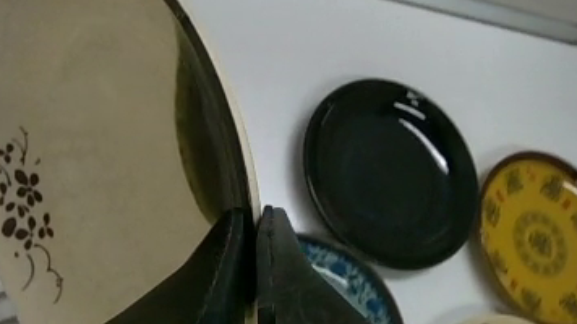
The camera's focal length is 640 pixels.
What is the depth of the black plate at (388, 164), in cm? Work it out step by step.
True size ~ 14.3 cm
Edge pixels: (346, 86), (434, 263)
Apparent size = sqrt((434 - 346)**2 + (263 - 86)**2) = 198 px
Depth = focal length * true size / apparent size = 640 * 14.3 / 198 = 46.2 cm
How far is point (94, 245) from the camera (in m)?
0.216
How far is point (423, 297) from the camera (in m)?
0.460
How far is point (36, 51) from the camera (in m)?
0.206
